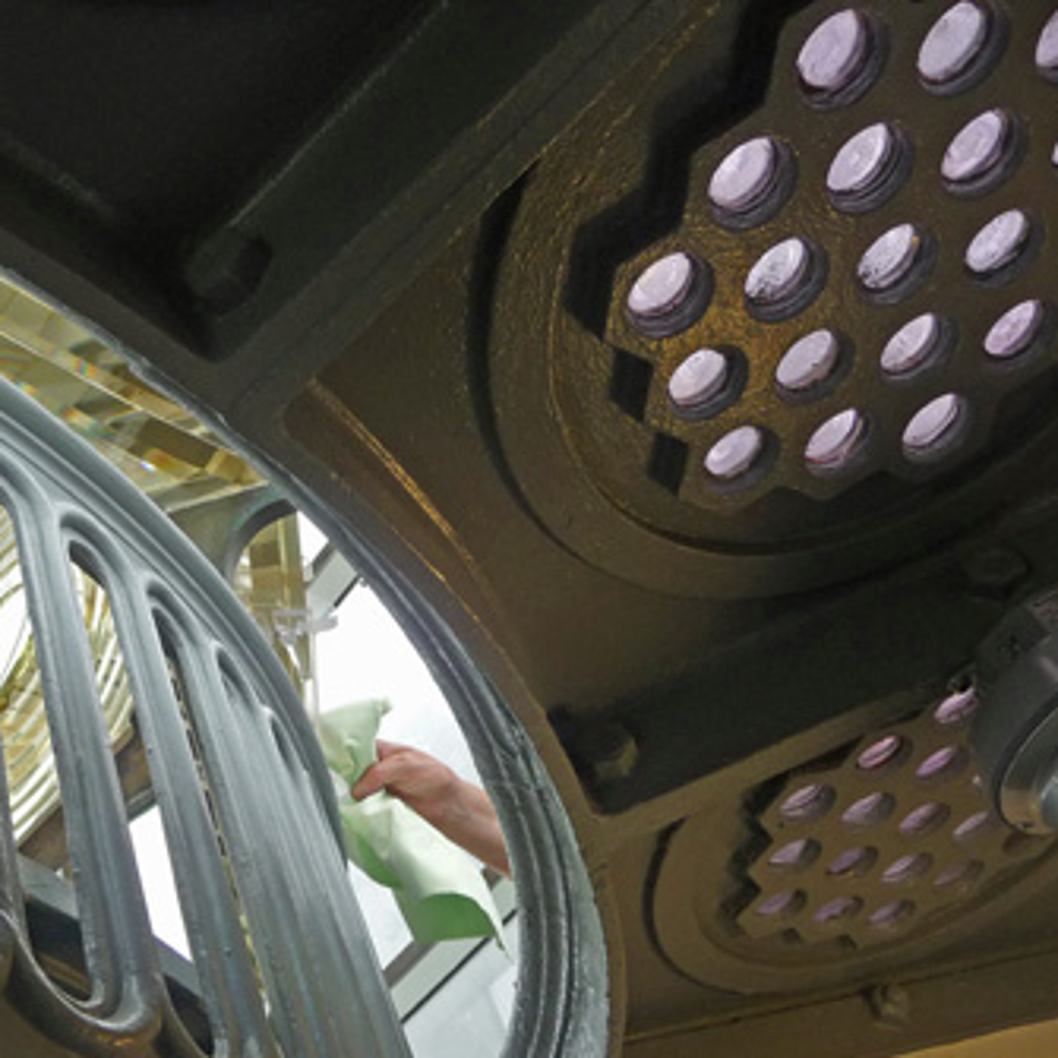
So how far away from us is the green dusting cloth at (402,841) in this picture?
About 198 cm
how far behind pixel (93,813), depth-wise, is pixel (765,964)?
About 23 cm
What's the camera's distance to pixel (674,311)?
About 125 cm
